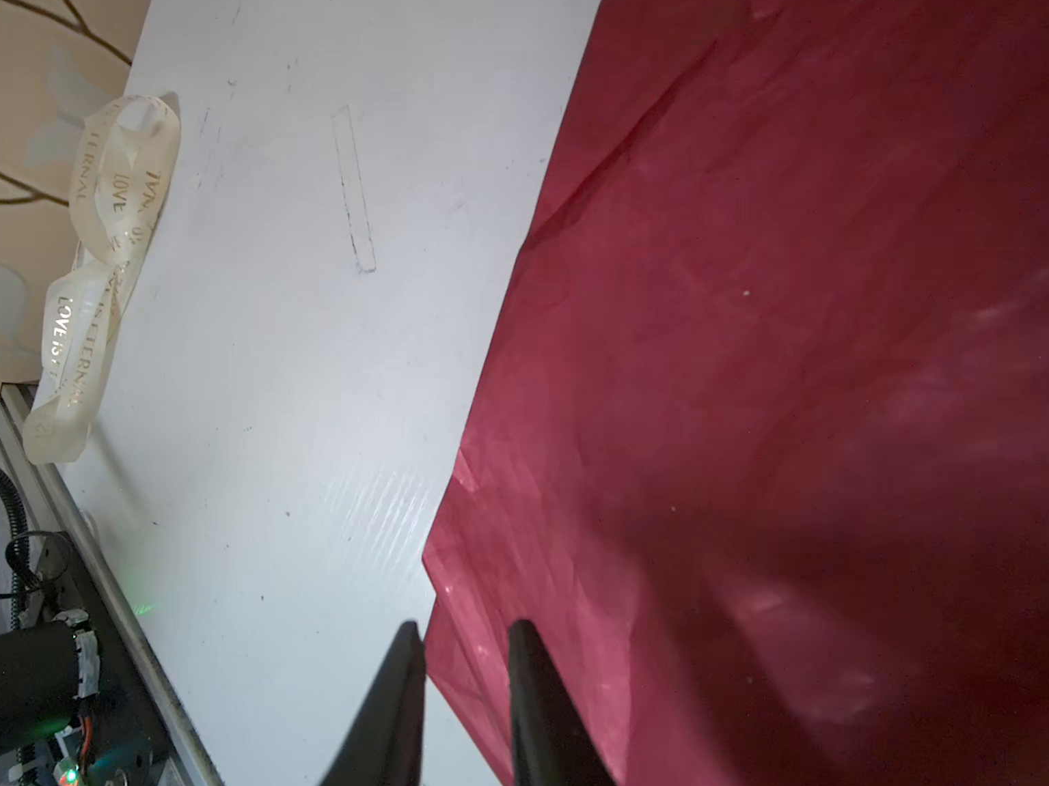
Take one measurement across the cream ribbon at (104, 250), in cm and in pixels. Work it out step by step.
Actual size ≈ 27.4 cm
Edges: (56, 464), (140, 95)
Size in the image = sqrt((140 - 56)^2 + (464 - 95)^2) = 378 px
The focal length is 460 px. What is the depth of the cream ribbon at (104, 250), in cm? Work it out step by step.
Distance = focal length * actual size / size in the image = 460 * 27.4 / 378 = 33.3 cm
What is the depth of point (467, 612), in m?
0.172
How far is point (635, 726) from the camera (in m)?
0.139
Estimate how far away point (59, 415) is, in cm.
34.9
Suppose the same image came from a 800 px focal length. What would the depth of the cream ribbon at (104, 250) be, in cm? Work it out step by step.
Distance = focal length * actual size / size in the image = 800 * 27.4 / 378 = 58.0 cm
